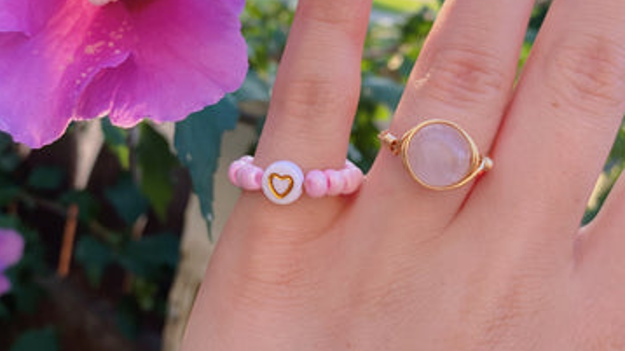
Q: How long is the beaded ring at 294,180 in actual size? Roughly is fine.
A: That's around 2 centimeters.
